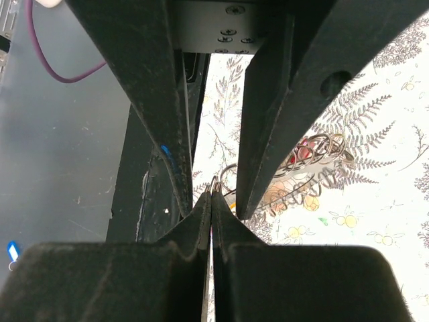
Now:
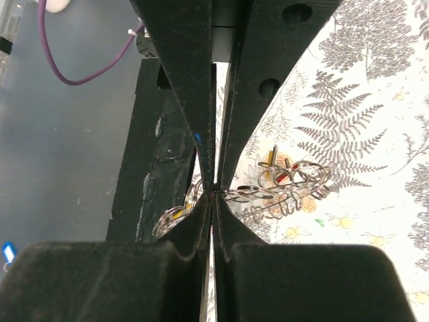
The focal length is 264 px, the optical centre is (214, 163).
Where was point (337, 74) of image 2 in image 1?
hidden
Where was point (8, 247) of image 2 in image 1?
[12, 246]
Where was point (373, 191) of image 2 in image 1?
[380, 188]
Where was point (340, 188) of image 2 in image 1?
[344, 185]
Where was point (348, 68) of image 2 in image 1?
hidden
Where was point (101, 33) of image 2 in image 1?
hidden
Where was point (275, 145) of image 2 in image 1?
hidden
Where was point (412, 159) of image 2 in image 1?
[423, 153]
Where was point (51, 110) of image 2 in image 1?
[49, 108]
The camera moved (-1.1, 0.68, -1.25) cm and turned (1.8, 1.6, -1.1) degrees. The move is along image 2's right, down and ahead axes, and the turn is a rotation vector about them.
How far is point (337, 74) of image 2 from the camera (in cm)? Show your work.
Same point in image 1: hidden, so can't triangulate
Estimated depth ≈ 32.8 cm
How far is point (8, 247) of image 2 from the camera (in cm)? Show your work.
Same point in image 1: (12, 246)
Lens distortion: small
With the camera's turn undone = (12, 246) rotated by (-1.8, -1.6, 1.1) degrees = (-4, 253)
Disparity in x = -4 - 8 = -12 px
Pixels from centre = -4 - 214 = -218 px
Depth = (focal length * move right - pixels from centre * move ahead) / disparity = (264 * (-1.1) - (-218) * (-1.25)) / (-12) = (-290.4 - 272.5) / (-12) = -562.9 / (-12) = 46.9 cm
